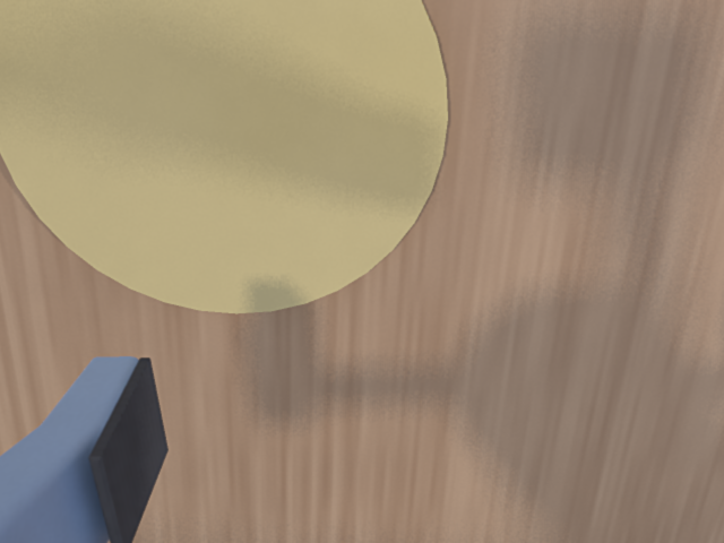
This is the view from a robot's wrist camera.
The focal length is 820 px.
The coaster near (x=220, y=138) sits 19.2 cm from the camera.
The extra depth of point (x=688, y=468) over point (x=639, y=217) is 3.6 cm.
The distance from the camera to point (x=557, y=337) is 21.8 cm.
